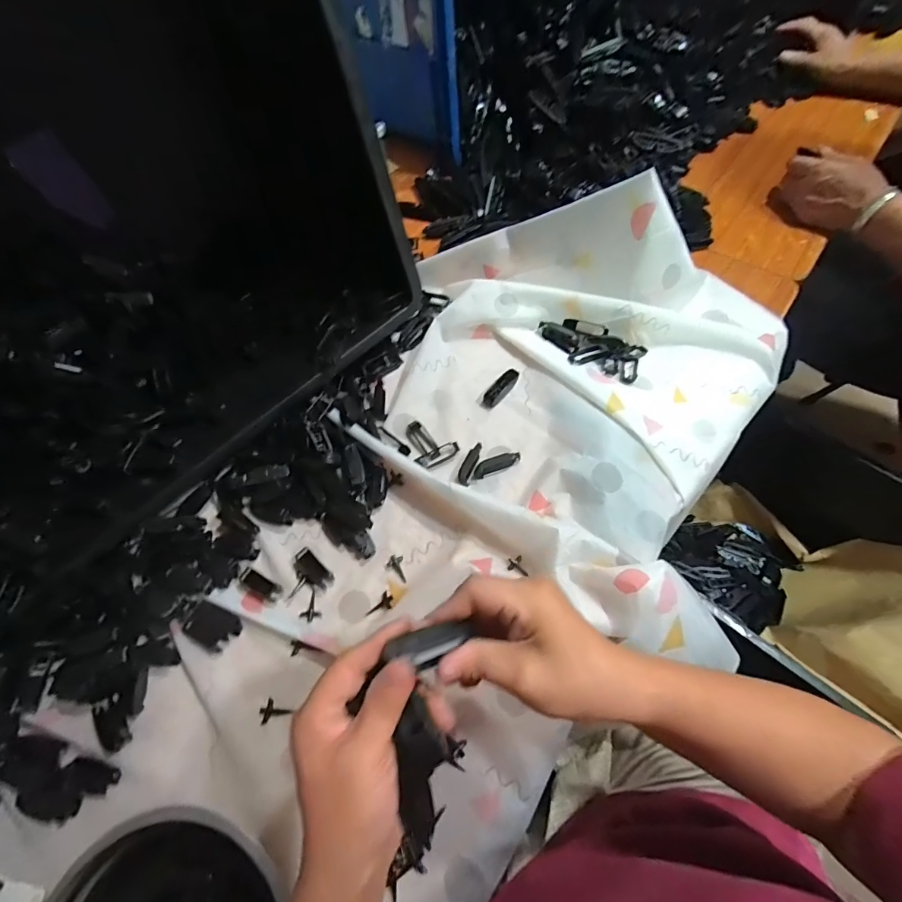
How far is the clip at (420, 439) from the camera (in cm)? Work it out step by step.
Endpoints: (408, 424), (434, 455)
Real span: about 5.0 cm
Span in pixels = sqrt((434 - 408)^2 + (455 - 424)^2) = 40 px
Focal length: about 430 px
Depth = focal length * real span / span in pixels = 430 * 5.0 / 40 = 53.8 cm
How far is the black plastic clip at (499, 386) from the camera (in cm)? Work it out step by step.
Endpoints: (517, 370), (483, 407)
Real span: about 6.2 cm
Span in pixels = sqrt((517 - 483)^2 + (407 - 370)^2) = 50 px
Depth = focal length * real span / span in pixels = 430 * 6.2 / 50 = 53.3 cm
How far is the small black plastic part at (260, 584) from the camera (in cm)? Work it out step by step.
Endpoints: (240, 574), (276, 598)
Real span: about 4.6 cm
Span in pixels = sqrt((276 - 240)^2 + (598 - 574)^2) = 43 px
Depth = focal length * real span / span in pixels = 430 * 4.6 / 43 = 46.0 cm
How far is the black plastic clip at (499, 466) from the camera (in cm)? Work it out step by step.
Endpoints: (473, 474), (520, 455)
Real span: about 5.8 cm
Span in pixels = sqrt((520 - 473)^2 + (474 - 455)^2) = 51 px
Depth = focal length * real span / span in pixels = 430 * 5.8 / 51 = 48.9 cm
